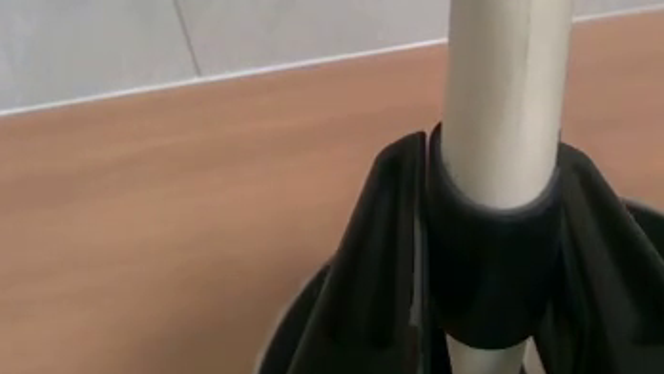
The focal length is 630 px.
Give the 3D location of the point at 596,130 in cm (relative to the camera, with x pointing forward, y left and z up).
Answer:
(51.4, -23.1, 5.0)

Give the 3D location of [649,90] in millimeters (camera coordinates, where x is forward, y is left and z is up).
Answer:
(554, -304, 93)

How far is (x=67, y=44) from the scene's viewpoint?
0.61m

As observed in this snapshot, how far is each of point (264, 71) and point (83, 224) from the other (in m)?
0.25

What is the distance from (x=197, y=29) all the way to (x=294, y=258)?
290 millimetres

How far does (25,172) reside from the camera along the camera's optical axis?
0.53 m

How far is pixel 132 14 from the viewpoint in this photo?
60.0 centimetres

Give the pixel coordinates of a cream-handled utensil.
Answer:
(510, 10)

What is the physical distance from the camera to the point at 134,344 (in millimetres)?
397

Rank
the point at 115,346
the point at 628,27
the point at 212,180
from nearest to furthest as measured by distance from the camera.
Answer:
the point at 115,346 → the point at 212,180 → the point at 628,27

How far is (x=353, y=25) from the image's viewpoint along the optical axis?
63.8 centimetres

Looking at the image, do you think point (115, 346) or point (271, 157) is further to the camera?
point (271, 157)

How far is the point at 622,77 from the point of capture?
0.57 m

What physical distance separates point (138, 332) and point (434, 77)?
0.34m

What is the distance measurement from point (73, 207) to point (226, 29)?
0.750 ft

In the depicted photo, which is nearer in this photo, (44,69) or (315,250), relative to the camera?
(315,250)

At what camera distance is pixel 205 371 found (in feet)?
1.24

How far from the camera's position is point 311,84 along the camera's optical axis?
1.949 feet
